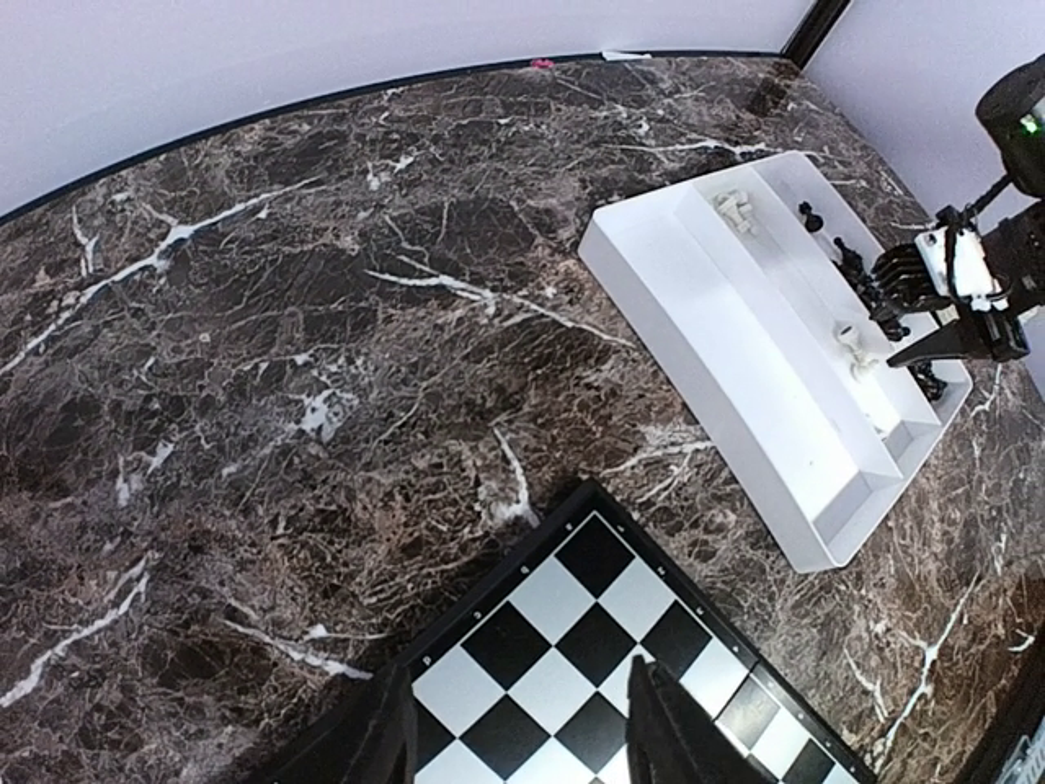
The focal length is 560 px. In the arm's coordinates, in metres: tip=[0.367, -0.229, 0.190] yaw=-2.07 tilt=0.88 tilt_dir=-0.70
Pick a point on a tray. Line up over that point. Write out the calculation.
Tray: pixel (720, 337)
Where the gripper would land: (437, 662)
Gap right in the image: about 0.185 m
Gap up in the image: about 0.198 m
Image right, in the arm's axes = (cos(yaw), sin(yaw)) = (cos(-2.07), sin(-2.07)) = (-0.479, -0.878)
Image up, in the arm's axes = (-sin(yaw), cos(yaw)) = (0.878, -0.479)
Move = gap right * image right + gap up * image up = 0.185 * (-0.479, -0.878) + 0.198 * (0.878, -0.479) = (0.085, -0.257) m
New position = tip + move = (0.367, -0.229) + (0.085, -0.257) = (0.452, -0.486) m
Length of the move = sqrt(0.085^2 + (-0.257)^2) = 0.271 m
Already lined up (within 0.02 m)? 0.271 >= 0.02, so no
